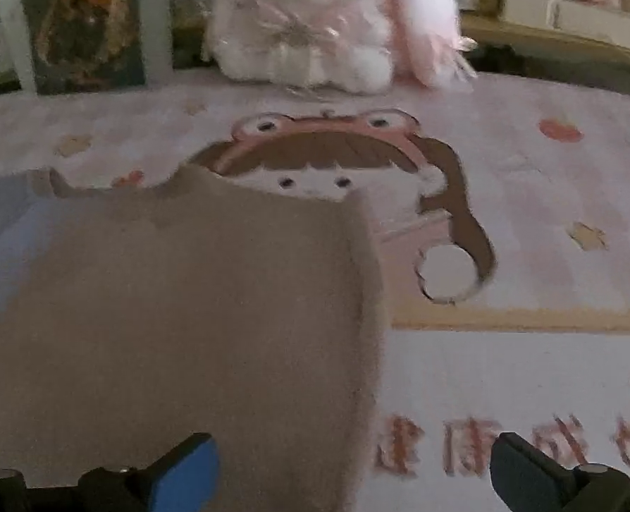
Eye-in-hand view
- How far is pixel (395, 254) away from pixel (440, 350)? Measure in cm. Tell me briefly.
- The distance from pixel (395, 254) to pixel (440, 350) is 6.7 centimetres.
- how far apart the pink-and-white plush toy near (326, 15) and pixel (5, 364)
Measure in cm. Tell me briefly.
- The Euclidean distance from the pink-and-white plush toy near (326, 15) to pixel (5, 364) measures 33.7 centimetres.
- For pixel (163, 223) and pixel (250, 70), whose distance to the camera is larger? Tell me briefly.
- Seen from the camera, of pixel (163, 223) and pixel (250, 70) the further one is pixel (250, 70).
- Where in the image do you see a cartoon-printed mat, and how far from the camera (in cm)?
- (580, 240), 28.3 centimetres
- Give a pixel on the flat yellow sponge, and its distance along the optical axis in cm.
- No flat yellow sponge in view, so I can't say.
